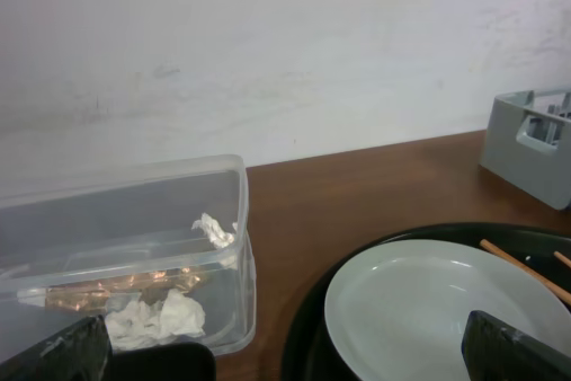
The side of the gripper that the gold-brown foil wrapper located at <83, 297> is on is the left.
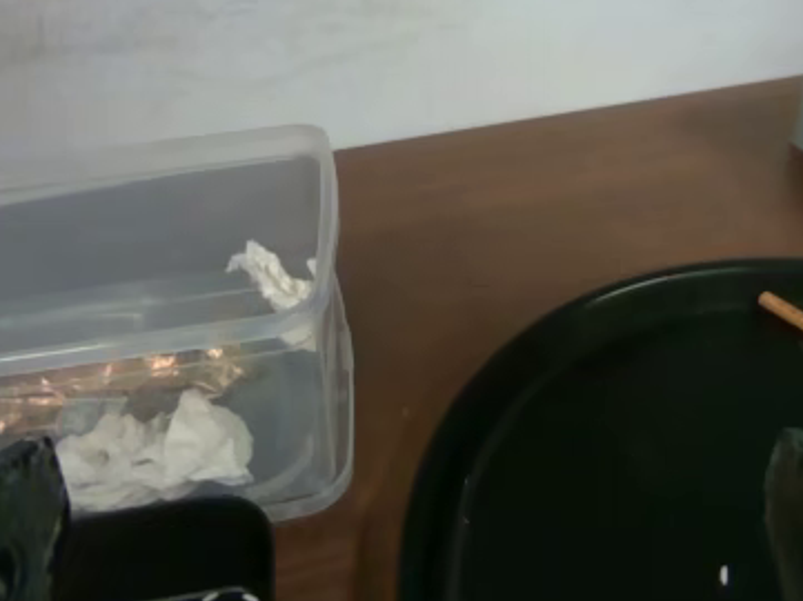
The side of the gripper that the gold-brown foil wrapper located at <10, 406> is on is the left.
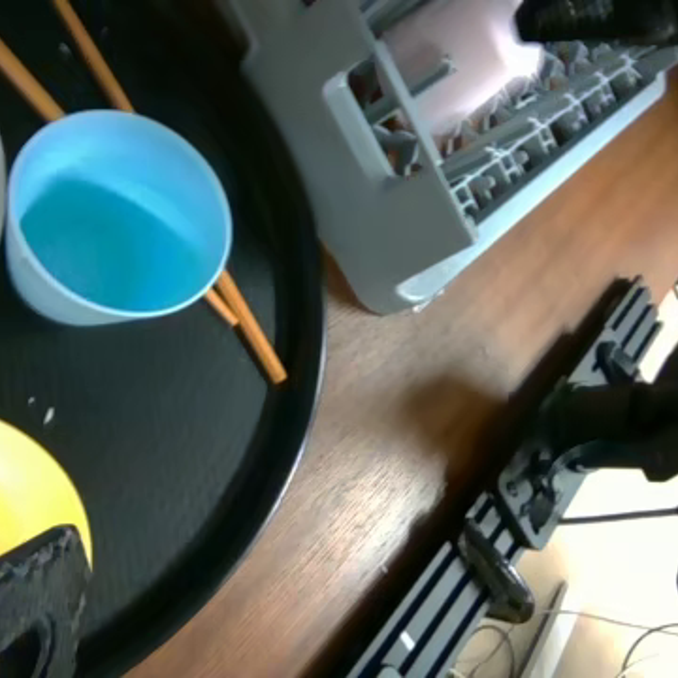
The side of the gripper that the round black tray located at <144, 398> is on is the left.
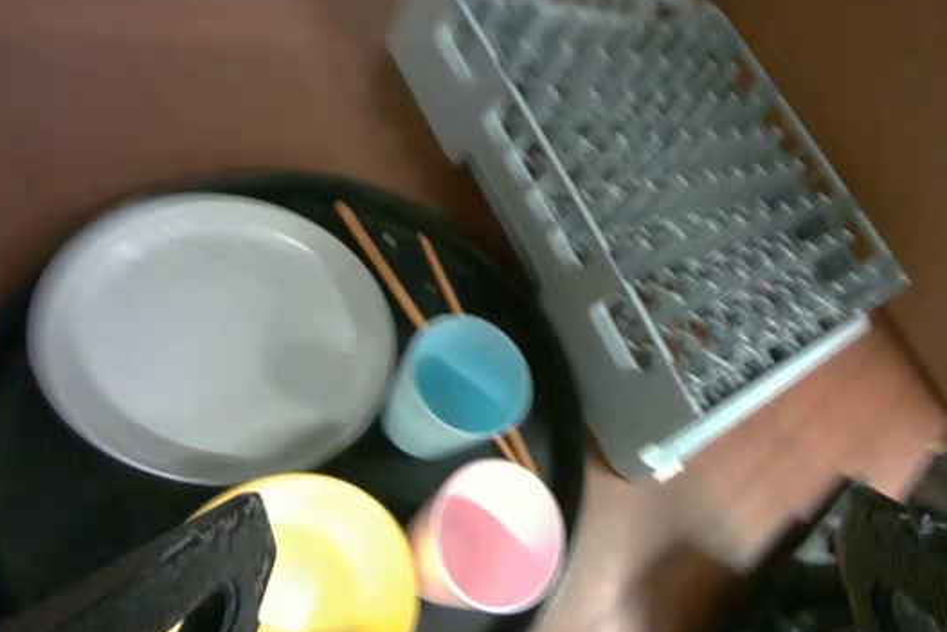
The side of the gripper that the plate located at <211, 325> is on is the left.
